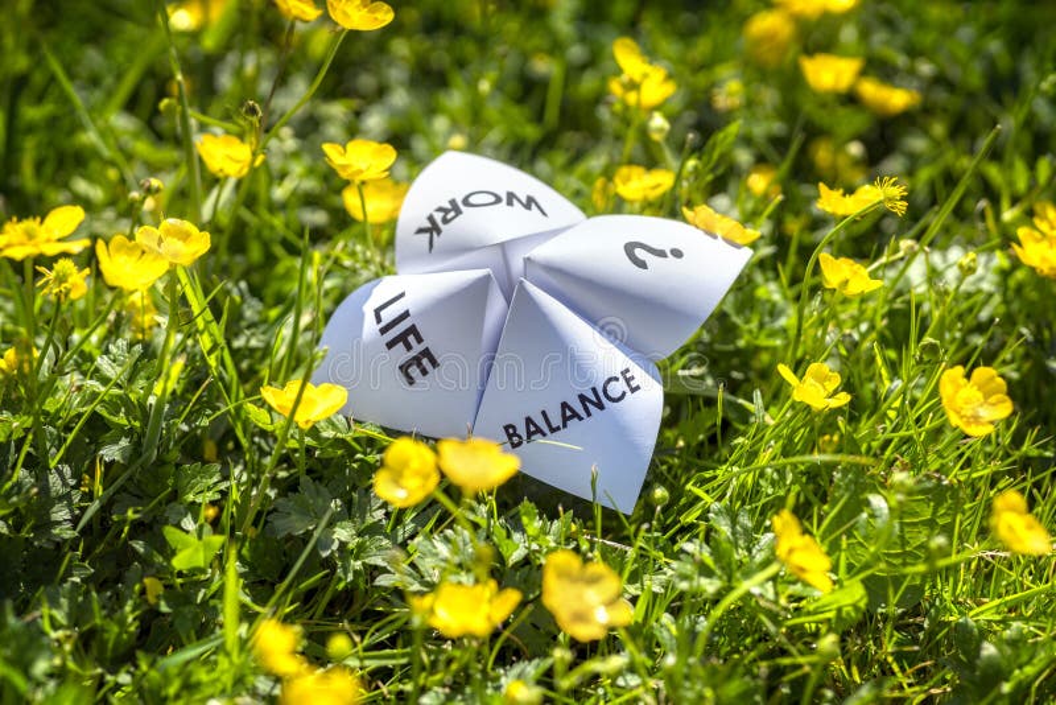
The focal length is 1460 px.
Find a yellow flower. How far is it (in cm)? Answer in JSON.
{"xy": [466, 607], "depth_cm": 31.1}
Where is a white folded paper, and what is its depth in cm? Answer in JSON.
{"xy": [547, 330], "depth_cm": 36.6}
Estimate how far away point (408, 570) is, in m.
0.34
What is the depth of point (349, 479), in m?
0.37
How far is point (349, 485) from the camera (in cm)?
36.9
